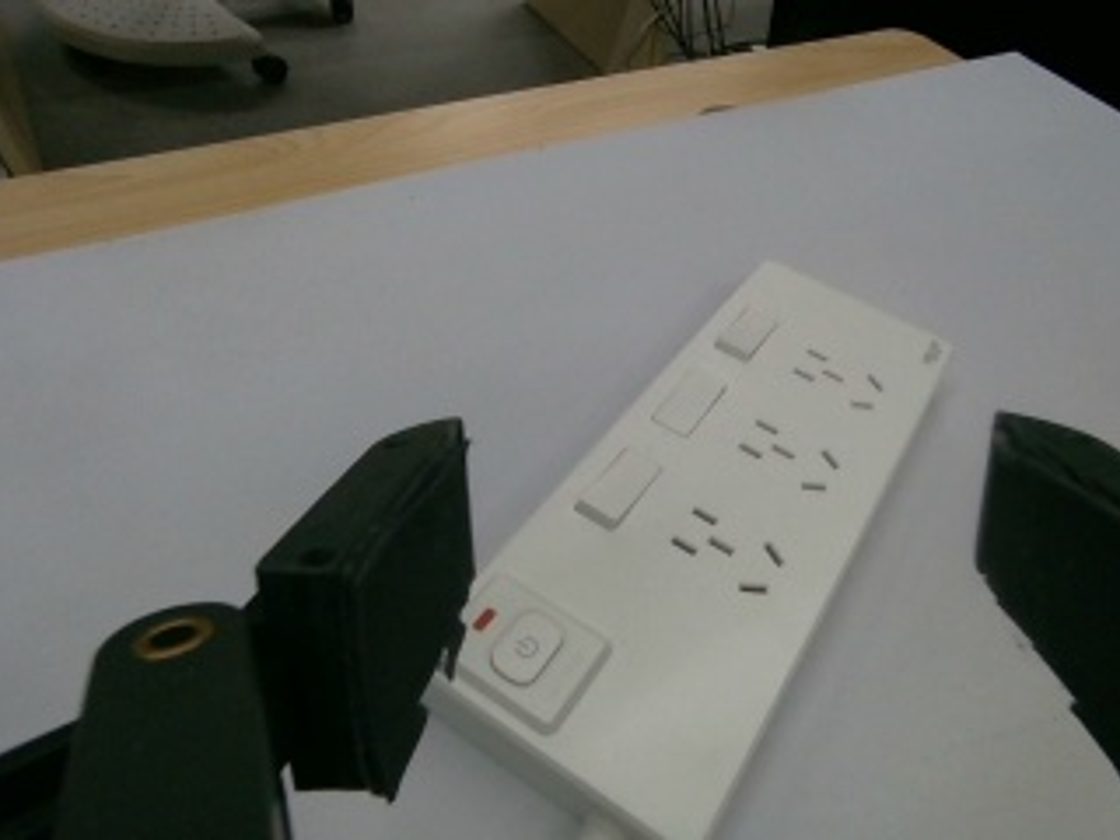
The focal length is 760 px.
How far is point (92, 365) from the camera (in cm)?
26.8
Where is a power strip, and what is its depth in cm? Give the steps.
Position in the image: (652, 600)
Edges: (563, 483), (822, 615)
Size in the image = sqrt((822 - 563)^2 + (615 - 483)^2) = 291 px
True size: about 8.4 cm
Distance = focal length * true size / size in the image = 760 * 8.4 / 291 = 21.9 cm
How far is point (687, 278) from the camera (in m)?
0.34
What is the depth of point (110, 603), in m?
0.21
